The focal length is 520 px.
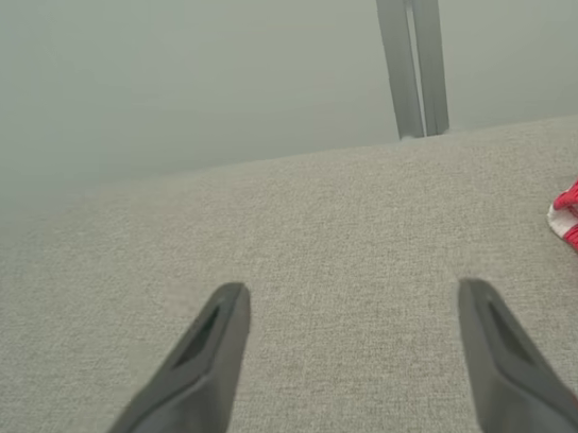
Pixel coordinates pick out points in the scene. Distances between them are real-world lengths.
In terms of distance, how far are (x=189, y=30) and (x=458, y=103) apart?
38.9cm

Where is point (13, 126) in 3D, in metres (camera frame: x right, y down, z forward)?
(-0.454, -0.146, 0.908)

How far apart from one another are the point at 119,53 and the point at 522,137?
60.4cm

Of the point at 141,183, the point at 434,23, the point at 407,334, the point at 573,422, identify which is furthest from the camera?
the point at 434,23

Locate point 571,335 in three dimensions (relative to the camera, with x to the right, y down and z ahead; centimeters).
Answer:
(12.7, 5.4, 22.3)

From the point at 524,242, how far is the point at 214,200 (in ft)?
0.824

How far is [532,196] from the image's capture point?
12.64 inches

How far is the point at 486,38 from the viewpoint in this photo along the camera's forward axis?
0.678 meters

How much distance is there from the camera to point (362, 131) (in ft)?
2.572

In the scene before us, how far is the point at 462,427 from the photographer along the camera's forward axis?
203mm

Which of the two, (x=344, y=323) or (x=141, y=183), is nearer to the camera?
(x=344, y=323)

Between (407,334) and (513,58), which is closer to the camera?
(407,334)

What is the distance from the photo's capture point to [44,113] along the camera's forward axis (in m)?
0.881

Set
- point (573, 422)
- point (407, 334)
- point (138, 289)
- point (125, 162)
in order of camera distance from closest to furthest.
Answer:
point (573, 422) < point (407, 334) < point (138, 289) < point (125, 162)

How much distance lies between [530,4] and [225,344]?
2.289 feet

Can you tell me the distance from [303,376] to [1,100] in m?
0.832

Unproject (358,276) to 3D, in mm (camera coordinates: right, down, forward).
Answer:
(40, 35, 297)

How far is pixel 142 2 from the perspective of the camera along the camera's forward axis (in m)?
0.750

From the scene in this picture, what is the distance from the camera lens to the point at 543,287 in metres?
0.251

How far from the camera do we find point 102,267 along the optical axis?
38.8 cm

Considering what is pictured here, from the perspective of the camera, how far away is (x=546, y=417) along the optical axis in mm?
70

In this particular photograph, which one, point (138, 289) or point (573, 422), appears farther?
point (138, 289)

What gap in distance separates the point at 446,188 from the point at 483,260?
3.57 inches
